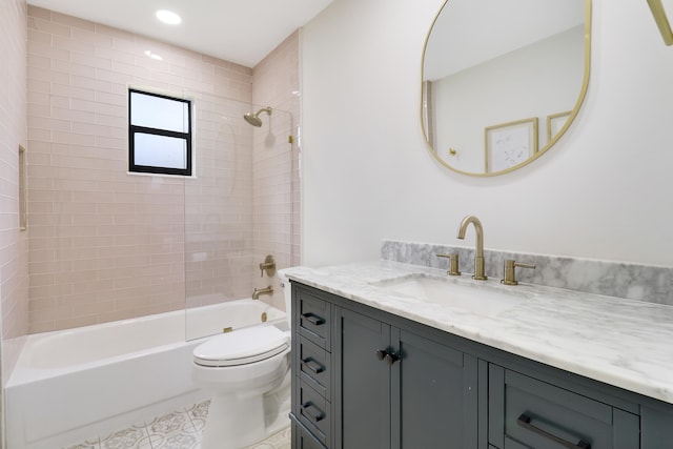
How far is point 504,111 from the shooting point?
1.30 m

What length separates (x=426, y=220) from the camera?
1576 mm

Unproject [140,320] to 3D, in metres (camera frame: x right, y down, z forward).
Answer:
(-1.58, 0.77, 2.60)

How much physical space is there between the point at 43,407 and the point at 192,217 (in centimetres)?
137

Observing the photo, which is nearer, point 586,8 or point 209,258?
point 586,8

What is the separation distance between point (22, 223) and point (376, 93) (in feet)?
7.96

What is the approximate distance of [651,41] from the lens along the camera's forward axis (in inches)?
37.6

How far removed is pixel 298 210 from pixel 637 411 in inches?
86.7

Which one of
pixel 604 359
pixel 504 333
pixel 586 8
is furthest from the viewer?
pixel 586 8

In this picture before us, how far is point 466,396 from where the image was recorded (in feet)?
2.56

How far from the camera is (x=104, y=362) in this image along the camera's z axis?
1.87m

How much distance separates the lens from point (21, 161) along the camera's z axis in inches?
84.2

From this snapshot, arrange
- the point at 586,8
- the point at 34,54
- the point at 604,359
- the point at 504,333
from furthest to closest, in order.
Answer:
the point at 34,54
the point at 586,8
the point at 504,333
the point at 604,359

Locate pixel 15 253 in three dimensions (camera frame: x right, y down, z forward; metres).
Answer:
(-1.90, 0.17, 1.91)

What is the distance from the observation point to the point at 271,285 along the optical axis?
9.23 feet

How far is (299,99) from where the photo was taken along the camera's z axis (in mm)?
2518

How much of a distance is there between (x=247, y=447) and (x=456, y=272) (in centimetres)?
145

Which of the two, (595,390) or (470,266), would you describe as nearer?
(595,390)

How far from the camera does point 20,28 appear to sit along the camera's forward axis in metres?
2.06

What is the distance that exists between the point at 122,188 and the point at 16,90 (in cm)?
87

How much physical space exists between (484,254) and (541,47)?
803 millimetres

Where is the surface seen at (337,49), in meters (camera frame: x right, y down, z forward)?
(0.00, -1.15, 2.13)

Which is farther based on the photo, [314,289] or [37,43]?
[37,43]
